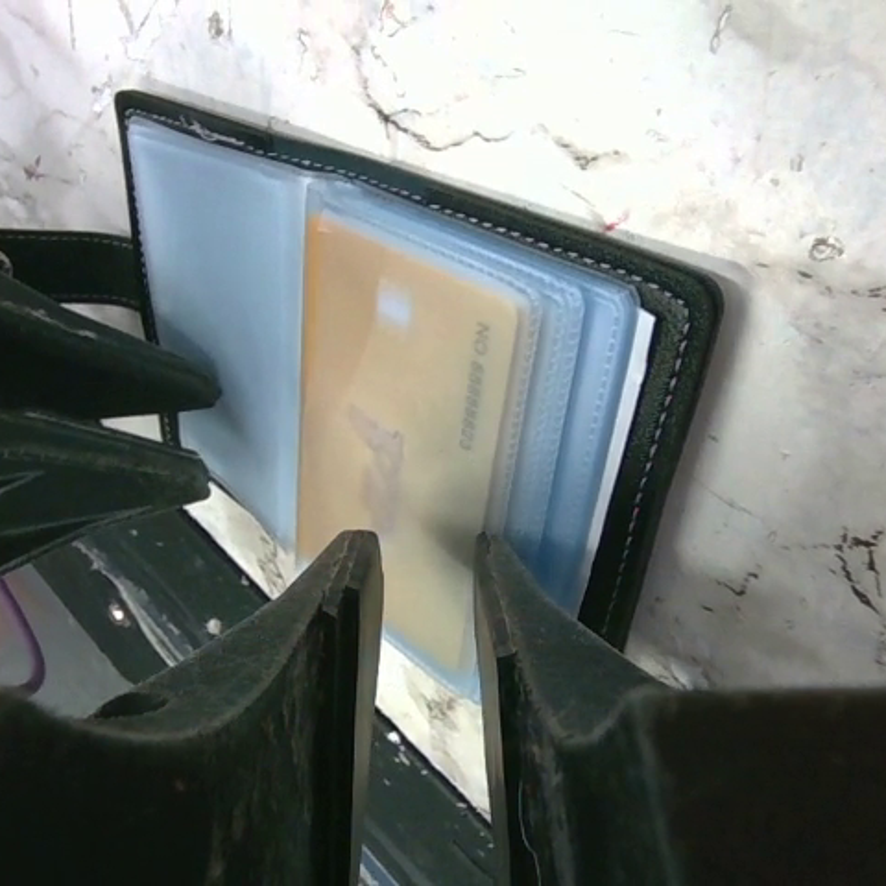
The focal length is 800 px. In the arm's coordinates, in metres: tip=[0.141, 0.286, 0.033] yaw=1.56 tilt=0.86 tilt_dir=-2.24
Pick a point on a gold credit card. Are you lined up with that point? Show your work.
Gold credit card: pixel (407, 327)
Spot straight below the gripper: (458, 532)
Error right in the image ≈ -0.010 m
Error up in the image ≈ 0.039 m
Image right, in the arm's axes = (cos(yaw), sin(yaw)) = (cos(1.56), sin(1.56)) = (0.011, 1.000)
Image up, in the arm's axes = (-sin(yaw), cos(yaw)) = (-1.000, 0.011)
Move = error right * image right + error up * image up = -0.010 * (0.011, 1.000) + 0.039 * (-1.000, 0.011) = (-0.039, -0.010) m
Goal = tip + move = (0.141, 0.286) + (-0.039, -0.010) = (0.102, 0.276) m
Length of the move = sqrt((-0.039)^2 + (-0.010)^2) = 0.040 m
Lined up (within 0.02 m)? 0.040 >= 0.02, so no
